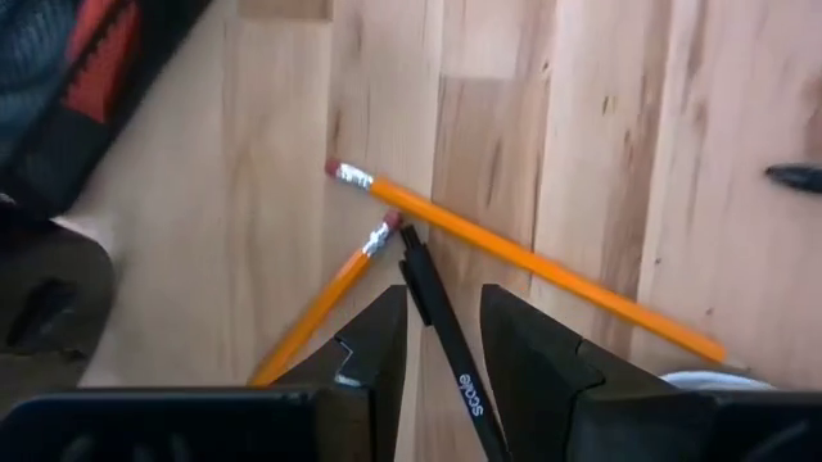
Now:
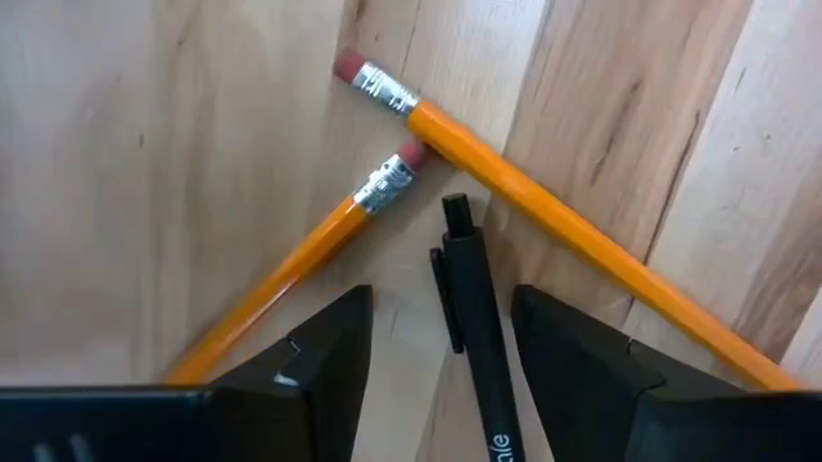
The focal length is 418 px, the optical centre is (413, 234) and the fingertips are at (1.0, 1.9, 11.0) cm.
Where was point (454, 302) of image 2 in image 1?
[419, 292]
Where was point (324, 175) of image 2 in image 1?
[329, 234]
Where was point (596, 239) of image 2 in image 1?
[496, 239]
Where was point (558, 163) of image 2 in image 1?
[465, 199]
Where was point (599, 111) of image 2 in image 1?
[481, 162]
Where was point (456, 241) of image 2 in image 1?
[412, 253]
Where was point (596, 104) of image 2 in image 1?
[479, 158]
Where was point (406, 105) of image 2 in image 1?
[367, 183]
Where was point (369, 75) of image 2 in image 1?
[344, 169]
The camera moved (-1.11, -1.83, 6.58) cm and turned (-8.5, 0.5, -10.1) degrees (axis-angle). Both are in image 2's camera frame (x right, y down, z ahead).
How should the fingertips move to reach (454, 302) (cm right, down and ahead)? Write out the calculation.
Same point in image 1: (419, 292)
Lens distortion: small
Without the rotation = (419, 292) rotated by (8.5, -0.5, 10.1) degrees = (411, 230)
Disparity in y = 230 − 302 = -72 px
Pixels from centre = 230 − 234 = -4 px
Depth = (focal length × move down − pixels from centre × move ahead) ÷ disparity = (418 × (-1.83) − (-4) × 6.58) ÷ (-72) = (-764.94 − (-26.32)) ÷ (-72) = -738.62 ÷ (-72) = 10.3 cm
Right of the camera = (x − centre x) × depth ÷ focal length = (454 − 413) × 10.3 ÷ 418 = 1.0 cm
Down from the camera = (y − centre y) × depth ÷ focal length = (302 − 234) × 10.3 ÷ 418 = 1.7 cm
Offset = (right, down, depth) − fingertips = (1.0, 1.7, 10.3) − (1.0, 1.9, 11.0) = (0.0, -0.2, -0.7) cm
Between the fingers? yes
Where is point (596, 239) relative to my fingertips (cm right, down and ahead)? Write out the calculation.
Same point in image 1: (496, 239)
Lens distortion: small
Without the rotation = (496, 239) rotated by (8.5, -0.5, 10.1) degrees = (496, 191)
Disparity in x = 496 − 596 = -100 px
Pixels from centre = 496 − 413 = 83 px
Depth = (focal length × move right − pixels from centre × move ahead) ÷ disparity = (418 × (-1.11) − 83 × 6.58) ÷ (-100) = (-463.98 − 546.14) ÷ (-100) = -1010.12 ÷ (-100) = 10.1 cm
Right of the camera = (x − centre x) × depth ÷ focal length = (596 − 413) × 10.1 ÷ 418 = 4.4 cm
Down from the camera = (y − centre y) × depth ÷ focal length = (239 − 234) × 10.1 ÷ 418 = 0.1 cm
Offset = (right, down, depth) − fingertips = (4.4, 0.1, 10.1) − (1.0, 1.9, 11.0) = (3.4, -1.8, -0.9) cm
Between the fingers? no
